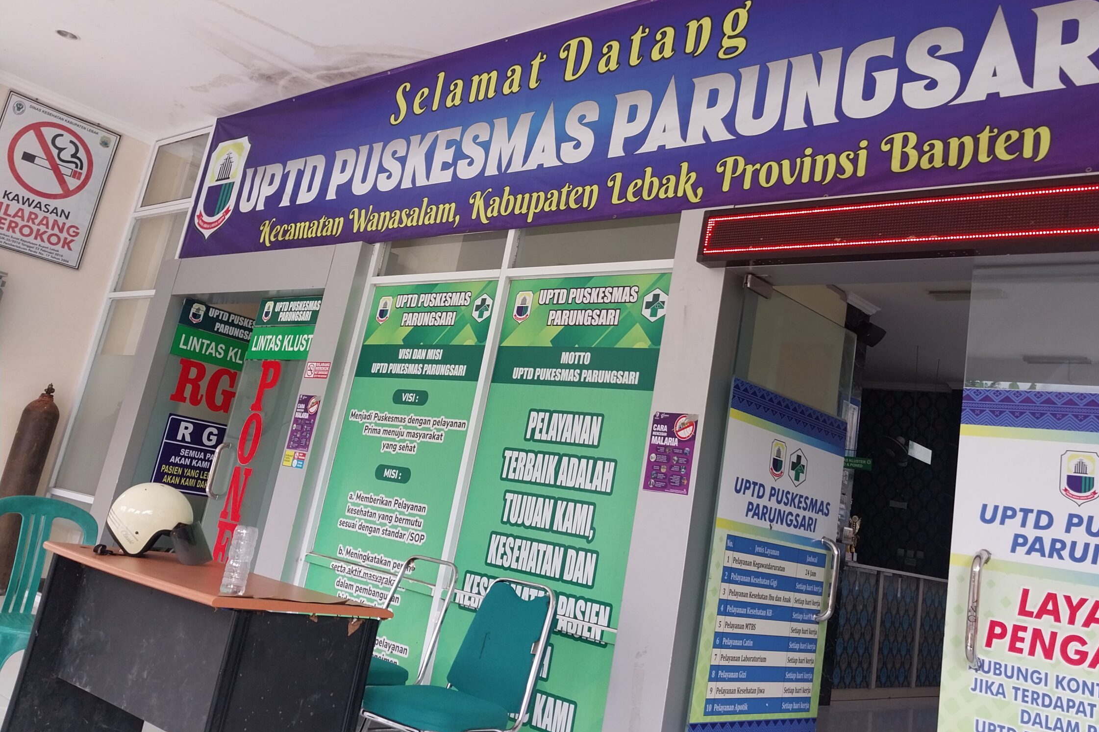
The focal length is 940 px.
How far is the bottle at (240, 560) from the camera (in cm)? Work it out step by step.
Endpoints: (247, 526), (230, 595)
Real size ≈ 22.1 cm
Size in the image = √((247 - 230)² + (595 - 526)²) = 71 px
Depth = focal length × real size / size in the image = 940 × 22.1 / 71 = 292.6 cm
